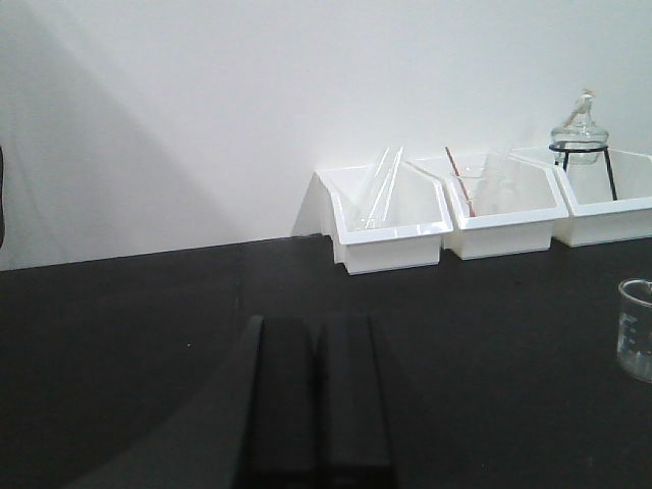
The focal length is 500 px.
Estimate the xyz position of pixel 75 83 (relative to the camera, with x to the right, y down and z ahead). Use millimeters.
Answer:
(-367, -214, 780)

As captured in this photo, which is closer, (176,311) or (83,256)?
(176,311)

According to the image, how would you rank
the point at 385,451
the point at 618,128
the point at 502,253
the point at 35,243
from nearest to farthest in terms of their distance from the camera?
the point at 385,451
the point at 502,253
the point at 35,243
the point at 618,128

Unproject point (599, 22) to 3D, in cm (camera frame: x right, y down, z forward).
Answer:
(48.2, -33.8, 85.9)

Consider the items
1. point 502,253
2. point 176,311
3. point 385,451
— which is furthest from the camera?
point 502,253

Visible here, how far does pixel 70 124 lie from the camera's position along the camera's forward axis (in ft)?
2.606

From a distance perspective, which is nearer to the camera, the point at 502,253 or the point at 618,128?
the point at 502,253

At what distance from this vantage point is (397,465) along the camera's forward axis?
0.069 metres

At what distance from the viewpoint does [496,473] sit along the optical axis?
346mm

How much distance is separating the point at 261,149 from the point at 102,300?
341 mm

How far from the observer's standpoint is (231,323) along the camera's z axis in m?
0.590

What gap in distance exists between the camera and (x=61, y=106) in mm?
785

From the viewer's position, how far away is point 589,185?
2.600ft

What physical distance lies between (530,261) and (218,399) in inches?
26.80

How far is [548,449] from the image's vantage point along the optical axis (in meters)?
0.362

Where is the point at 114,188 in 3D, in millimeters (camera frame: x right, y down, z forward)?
(-328, -55, 831)

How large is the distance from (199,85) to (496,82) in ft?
1.635

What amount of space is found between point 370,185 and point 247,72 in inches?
10.90

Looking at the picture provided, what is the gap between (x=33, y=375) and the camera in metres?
0.517

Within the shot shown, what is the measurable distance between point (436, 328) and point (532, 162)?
0.354 m

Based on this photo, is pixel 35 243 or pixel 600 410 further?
pixel 35 243

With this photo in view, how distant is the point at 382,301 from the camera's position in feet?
2.012

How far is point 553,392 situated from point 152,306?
0.472 m
